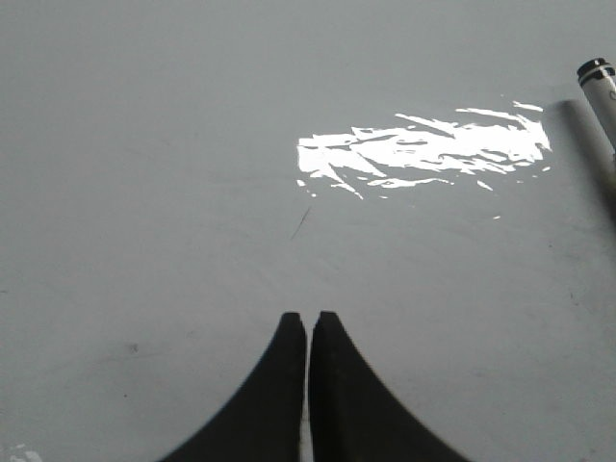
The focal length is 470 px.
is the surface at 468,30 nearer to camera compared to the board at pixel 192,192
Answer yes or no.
no
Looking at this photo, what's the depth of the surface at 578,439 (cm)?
18.2 cm
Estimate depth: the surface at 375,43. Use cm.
24.5 cm
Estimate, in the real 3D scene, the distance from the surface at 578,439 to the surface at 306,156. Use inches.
6.2 in
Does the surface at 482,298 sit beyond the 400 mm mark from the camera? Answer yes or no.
no
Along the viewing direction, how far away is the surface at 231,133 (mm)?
224 mm
